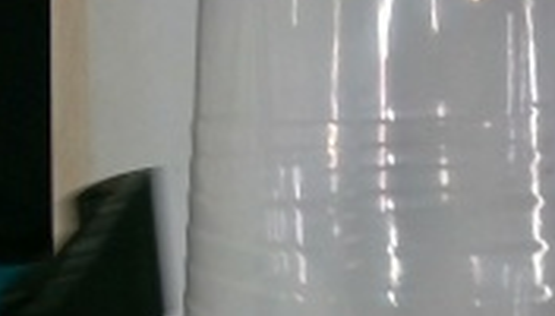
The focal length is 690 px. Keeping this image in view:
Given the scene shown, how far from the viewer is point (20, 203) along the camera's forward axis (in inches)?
14.41

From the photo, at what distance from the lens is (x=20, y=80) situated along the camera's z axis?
1.206 ft

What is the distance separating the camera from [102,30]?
23.1 centimetres

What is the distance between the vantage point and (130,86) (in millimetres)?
226

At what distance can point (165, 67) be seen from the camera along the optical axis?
226 millimetres

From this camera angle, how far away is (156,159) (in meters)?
0.220

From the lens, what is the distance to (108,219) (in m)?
0.089

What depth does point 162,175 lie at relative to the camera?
0.219 m
